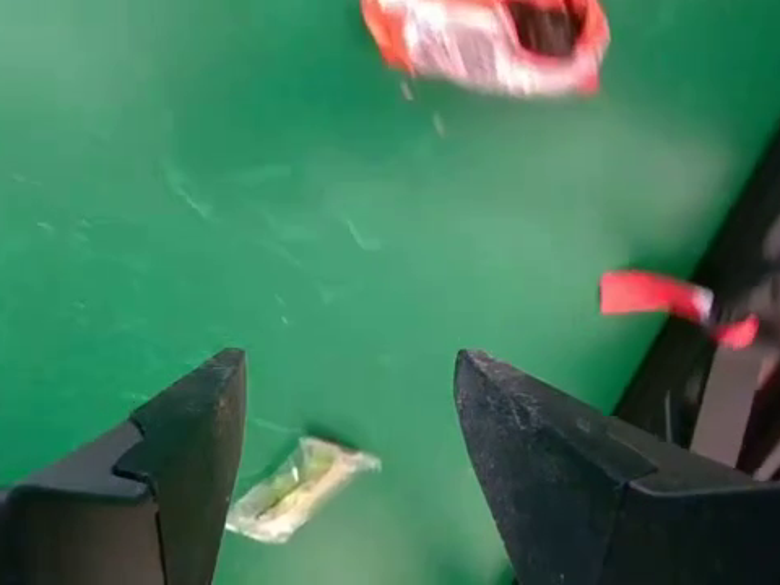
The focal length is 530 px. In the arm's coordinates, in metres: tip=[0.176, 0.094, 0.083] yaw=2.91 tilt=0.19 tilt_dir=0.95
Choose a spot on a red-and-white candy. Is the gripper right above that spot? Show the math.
Red-and-white candy: pixel (488, 39)
Where the gripper would land: (365, 210)
Offset right in the image ≈ 0.031 m
Offset up in the image ≈ 0.058 m
Image right, in the arm's axes = (cos(yaw), sin(yaw)) = (cos(2.91), sin(2.91)) = (-0.973, 0.230)
Image up, in the arm's axes = (-sin(yaw), cos(yaw)) = (-0.230, -0.973)
Move = offset right × image right + offset up × image up = 0.031 × (-0.973, 0.230) + 0.058 × (-0.230, -0.973) = (-0.044, -0.049) m
New position = tip + move = (0.176, 0.094) + (-0.044, -0.049) = (0.132, 0.045) m
Distance to move = √((-0.044)² + (-0.049)²) = 0.066 m
Lined up (within 0.02 m)? 0.066 ≥ 0.02, so no
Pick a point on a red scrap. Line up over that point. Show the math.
Red scrap: pixel (668, 296)
Where the gripper would land: (365, 210)
Offset right in the image ≈ 0.114 m
Offset up in the image ≈ -0.030 m
Image right, in the arm's axes = (cos(yaw), sin(yaw)) = (cos(2.91), sin(2.91)) = (-0.973, 0.230)
Image up, in the arm's axes = (-sin(yaw), cos(yaw)) = (-0.230, -0.973)
Move = offset right × image right + offset up × image up = 0.114 × (-0.973, 0.230) + (-0.030) × (-0.230, -0.973) = (-0.104, 0.055) m
New position = tip + move = (0.176, 0.094) + (-0.104, 0.055) = (0.072, 0.149) m
Distance to move = √((-0.104)² + 0.055²) = 0.118 m
Already lined up (within 0.02 m)? 0.118 ≥ 0.02, so no
